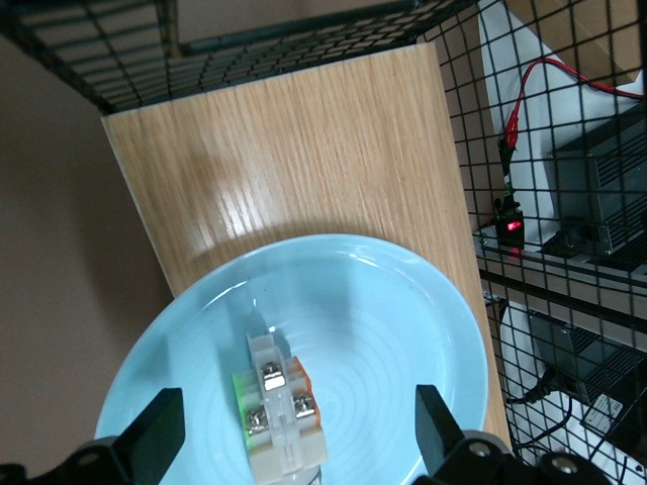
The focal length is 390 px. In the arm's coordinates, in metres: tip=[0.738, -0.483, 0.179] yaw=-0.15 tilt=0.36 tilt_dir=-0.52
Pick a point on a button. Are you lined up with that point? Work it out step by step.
Button: pixel (278, 404)
Spot straight below the gripper: (302, 394)
Gap right in the image ~ -0.011 m
Gap up in the image ~ 0.001 m
Image right, in the arm's axes = (cos(yaw), sin(yaw)) = (cos(-0.15), sin(-0.15)) = (0.989, -0.149)
Image up, in the arm's axes = (-sin(yaw), cos(yaw)) = (0.149, 0.989)
Move = gap right * image right + gap up * image up = -0.011 * (0.989, -0.149) + 0.001 * (0.149, 0.989) = (-0.011, 0.003) m
Target = tip + move = (0.738, -0.483) + (-0.011, 0.003) = (0.727, -0.480) m
Distance to move = sqrt((-0.011)**2 + 0.003**2) = 0.011 m
Lined up (within 0.02 m)? 0.011 < 0.02, so yes
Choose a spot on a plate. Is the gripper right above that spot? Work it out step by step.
Plate: pixel (404, 322)
Spot straight below the gripper: (302, 394)
Gap right in the image ~ 0.063 m
Gap up in the image ~ 0.013 m
Image right, in the arm's axes = (cos(yaw), sin(yaw)) = (cos(-0.15), sin(-0.15)) = (0.989, -0.149)
Image up, in the arm's axes = (-sin(yaw), cos(yaw)) = (0.149, 0.989)
Move = gap right * image right + gap up * image up = 0.063 * (0.989, -0.149) + 0.013 * (0.149, 0.989) = (0.064, 0.003) m
Target = tip + move = (0.738, -0.483) + (0.064, 0.003) = (0.802, -0.480) m
Distance to move = sqrt(0.064**2 + 0.003**2) = 0.064 m
Lined up (within 0.02 m)? 0.064 >= 0.02, so no
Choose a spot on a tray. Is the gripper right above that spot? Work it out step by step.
Tray: pixel (384, 333)
Spot straight below the gripper: (302, 394)
Gap right in the image ~ 0.053 m
Gap up in the image ~ 0.007 m
Image right, in the arm's axes = (cos(yaw), sin(yaw)) = (cos(-0.15), sin(-0.15)) = (0.989, -0.149)
Image up, in the arm's axes = (-sin(yaw), cos(yaw)) = (0.149, 0.989)
Move = gap right * image right + gap up * image up = 0.053 * (0.989, -0.149) + 0.007 * (0.149, 0.989) = (0.053, -0.001) m
Target = tip + move = (0.738, -0.483) + (0.053, -0.001) = (0.791, -0.484) m
Distance to move = sqrt(0.053**2 + (-0.001)**2) = 0.053 m
Lined up (within 0.02 m)? 0.053 >= 0.02, so no
